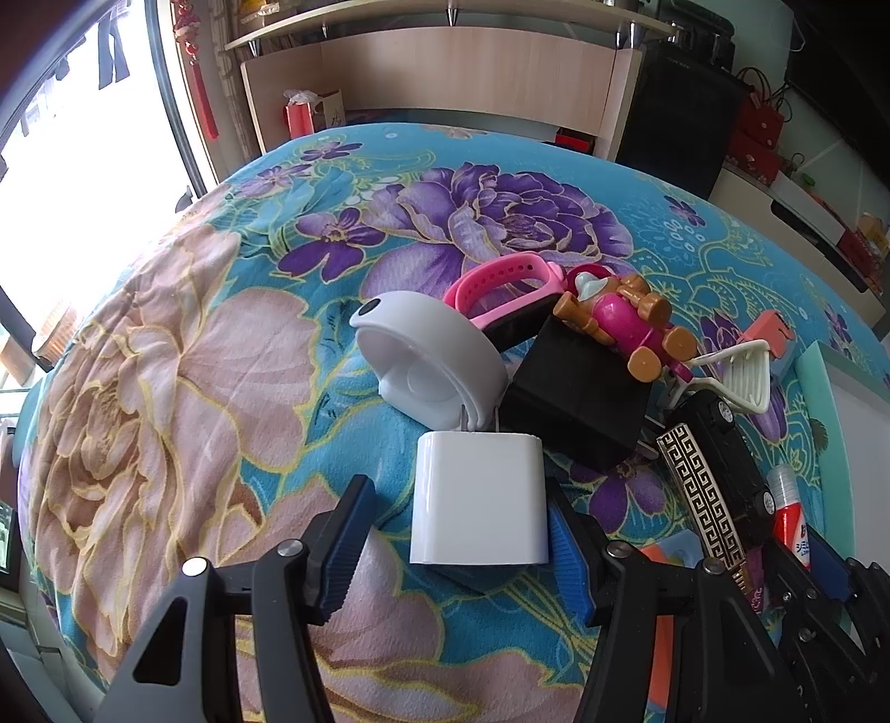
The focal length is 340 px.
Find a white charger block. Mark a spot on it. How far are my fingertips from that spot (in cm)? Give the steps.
Where the fingertips would meet: at (450, 481), depth: about 13.1 cm
White charger block: at (480, 503), depth: about 9.4 cm
Ahead = object depth - fingertip depth = 9.4 - 13.1 = -3.7 cm
Right of the fingertips: about 0.8 cm
Down from the fingertips: about -0.3 cm
Total distance = sqrt(ahead^2 + right^2 + down^2) = sqrt((-3.7)^2 + 0.8^2 + (-0.3)^2) = 3.8 cm
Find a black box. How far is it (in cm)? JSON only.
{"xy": [573, 395], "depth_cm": 11.2}
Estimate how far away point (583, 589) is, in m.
0.062
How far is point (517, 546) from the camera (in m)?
0.087
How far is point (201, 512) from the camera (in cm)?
10.9
